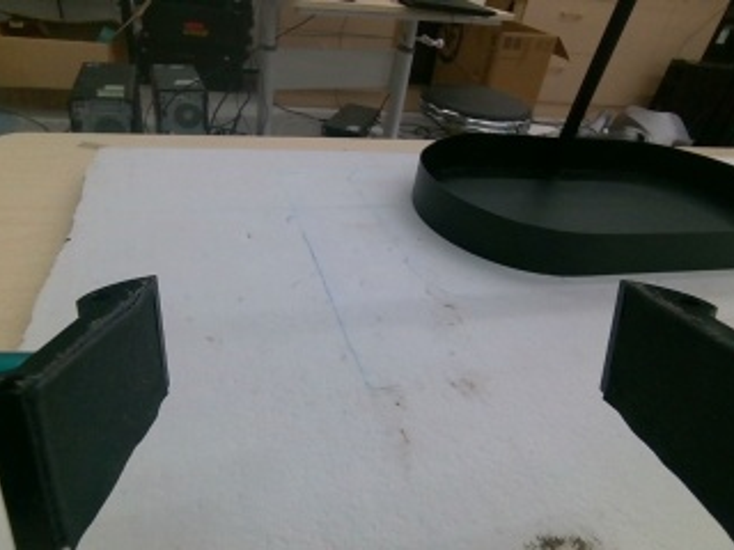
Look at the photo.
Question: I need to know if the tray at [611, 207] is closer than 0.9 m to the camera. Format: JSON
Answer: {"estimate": true}

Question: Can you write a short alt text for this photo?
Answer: A robot gripper's two dark jaws above a white, lightly stained work surface, with a black oval tray at the right.

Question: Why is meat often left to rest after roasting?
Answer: Resting lets the juices settle back into the meat, so less runs out when it is cut.

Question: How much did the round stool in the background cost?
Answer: Can't tell from the photo.

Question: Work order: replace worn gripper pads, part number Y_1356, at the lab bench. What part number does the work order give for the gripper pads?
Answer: The work order gives part number Y_1356.

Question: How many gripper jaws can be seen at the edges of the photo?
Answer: There are two gripper jaws, one on each side.

